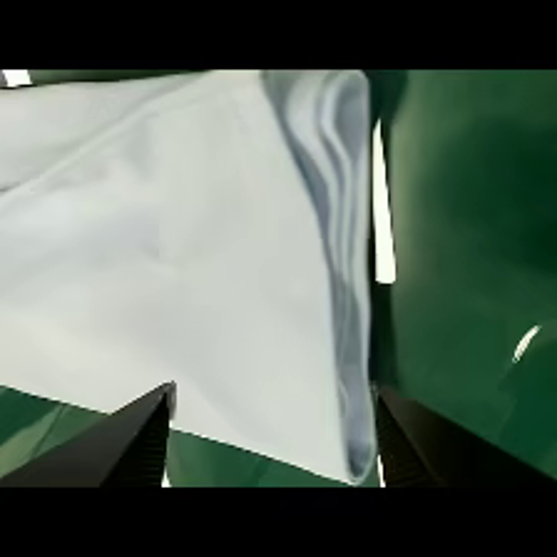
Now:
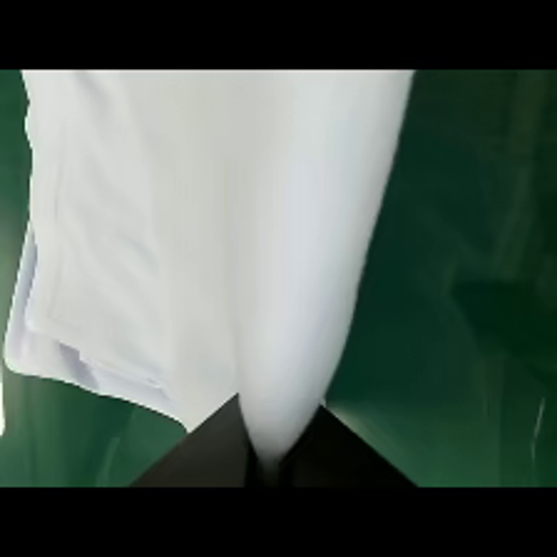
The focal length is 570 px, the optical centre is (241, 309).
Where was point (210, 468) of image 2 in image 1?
on the gripper
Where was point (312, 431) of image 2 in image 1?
on the gripper
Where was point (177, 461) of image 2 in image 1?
on the gripper
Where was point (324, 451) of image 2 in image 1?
on the gripper
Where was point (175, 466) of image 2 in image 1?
on the gripper
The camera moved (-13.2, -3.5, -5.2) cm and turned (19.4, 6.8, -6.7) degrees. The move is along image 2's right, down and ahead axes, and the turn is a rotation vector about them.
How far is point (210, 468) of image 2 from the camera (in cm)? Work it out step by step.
In image 1: it moves with the camera, so can't triangulate
Depth by eye ≈ 11.2 cm
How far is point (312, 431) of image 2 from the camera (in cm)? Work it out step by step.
In image 1: it moves with the camera, so can't triangulate
Depth by eye ≈ 13.1 cm
